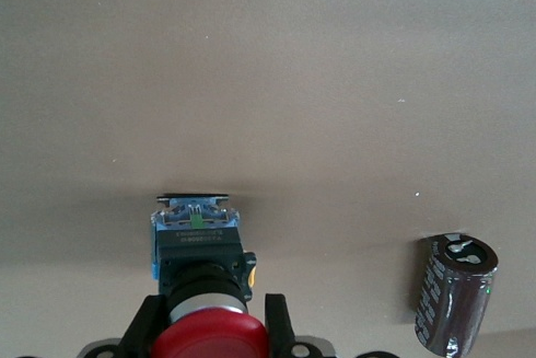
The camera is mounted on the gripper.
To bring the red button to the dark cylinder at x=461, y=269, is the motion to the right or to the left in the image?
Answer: Right
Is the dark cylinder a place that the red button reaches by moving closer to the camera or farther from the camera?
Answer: Farther
